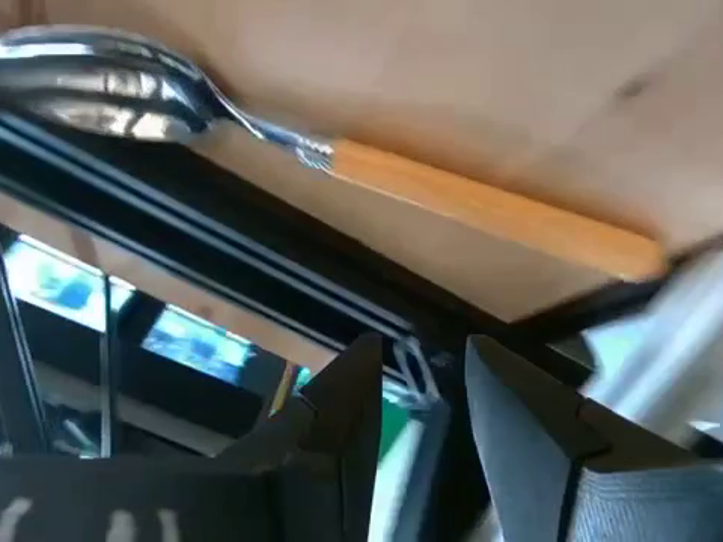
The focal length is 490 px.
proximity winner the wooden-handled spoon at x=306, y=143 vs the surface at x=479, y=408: the surface at x=479, y=408
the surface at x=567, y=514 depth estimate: 5.9 centimetres
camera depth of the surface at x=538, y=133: 13.8 centimetres
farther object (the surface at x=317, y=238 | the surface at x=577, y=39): the surface at x=317, y=238
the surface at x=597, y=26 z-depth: 10.6 centimetres
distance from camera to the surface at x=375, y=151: 15.7 centimetres
